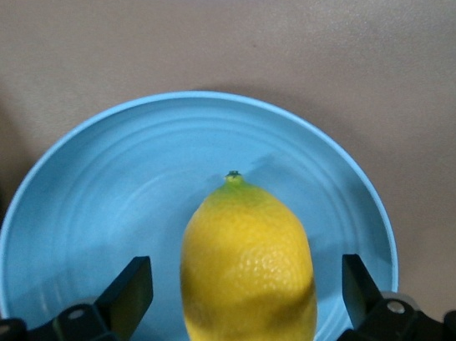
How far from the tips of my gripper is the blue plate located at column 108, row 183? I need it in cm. ~8cm
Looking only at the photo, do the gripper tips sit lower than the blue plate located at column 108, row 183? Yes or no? yes
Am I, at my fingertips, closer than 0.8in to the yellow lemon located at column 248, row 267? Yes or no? no
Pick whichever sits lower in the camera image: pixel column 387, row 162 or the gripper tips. the gripper tips
